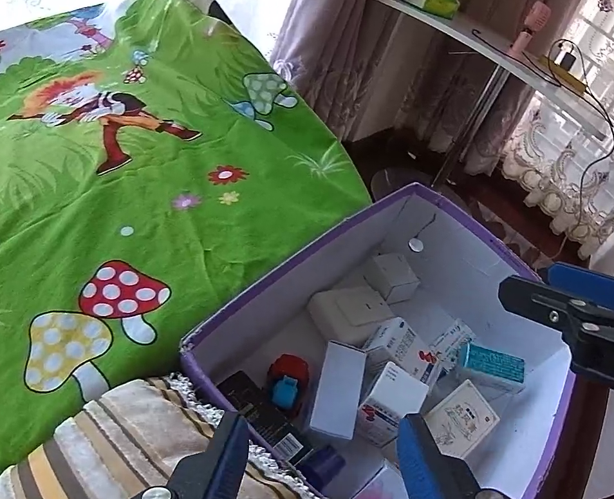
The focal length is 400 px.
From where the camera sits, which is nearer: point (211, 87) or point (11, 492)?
point (11, 492)

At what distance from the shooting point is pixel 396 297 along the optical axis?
16.59 inches

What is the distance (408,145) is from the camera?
5.729 feet

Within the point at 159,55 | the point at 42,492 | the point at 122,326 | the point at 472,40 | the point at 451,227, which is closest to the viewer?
the point at 42,492

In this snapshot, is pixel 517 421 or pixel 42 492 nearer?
pixel 42 492

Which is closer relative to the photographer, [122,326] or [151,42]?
[122,326]

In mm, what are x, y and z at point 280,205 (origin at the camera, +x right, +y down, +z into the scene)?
(-22, -38, 335)

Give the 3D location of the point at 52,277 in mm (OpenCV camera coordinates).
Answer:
(-179, 12, 238)

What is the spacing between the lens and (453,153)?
1.28 meters

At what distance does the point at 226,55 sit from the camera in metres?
0.41

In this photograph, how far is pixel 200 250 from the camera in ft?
0.93

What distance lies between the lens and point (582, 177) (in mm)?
1310

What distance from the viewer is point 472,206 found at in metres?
1.73

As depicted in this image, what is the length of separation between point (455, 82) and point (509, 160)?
416 millimetres

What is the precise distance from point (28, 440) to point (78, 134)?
30.4 cm

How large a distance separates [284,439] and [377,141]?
1.56 metres

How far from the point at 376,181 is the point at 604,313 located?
1409 mm

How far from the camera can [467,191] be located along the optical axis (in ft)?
5.70

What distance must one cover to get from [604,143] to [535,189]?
0.40 meters

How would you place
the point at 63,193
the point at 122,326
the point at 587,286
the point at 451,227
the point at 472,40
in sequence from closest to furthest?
the point at 587,286 → the point at 122,326 → the point at 63,193 → the point at 451,227 → the point at 472,40

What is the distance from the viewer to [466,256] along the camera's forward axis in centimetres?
40.6

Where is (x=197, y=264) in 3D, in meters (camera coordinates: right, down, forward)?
(-0.077, 0.010, 0.275)

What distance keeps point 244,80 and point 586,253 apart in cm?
163.3
